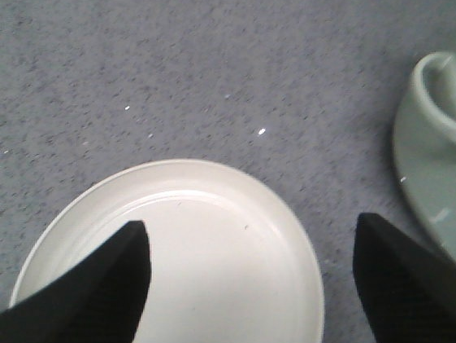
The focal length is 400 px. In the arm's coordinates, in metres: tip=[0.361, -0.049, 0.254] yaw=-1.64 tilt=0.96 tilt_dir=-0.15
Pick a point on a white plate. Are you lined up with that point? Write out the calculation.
White plate: pixel (204, 291)
Spot straight below the gripper: (212, 336)
Gap right in the image ≈ -0.007 m
Gap up in the image ≈ 0.029 m
Image right, in the arm's axes = (cos(yaw), sin(yaw)) = (cos(-1.64), sin(-1.64)) = (-0.069, -0.998)
Image up, in the arm's axes = (-sin(yaw), cos(yaw)) = (0.998, -0.069)
Move = gap right × image right + gap up × image up = -0.007 × (-0.069, -0.998) + 0.029 × (0.998, -0.069) = (0.029, 0.005) m
Goal = tip + move = (0.361, -0.049) + (0.029, 0.005) = (0.390, -0.044) m
Distance to move = √(0.029² + 0.005²) = 0.029 m
Lined up (within 0.02 m)? 0.029 ≥ 0.02, so no
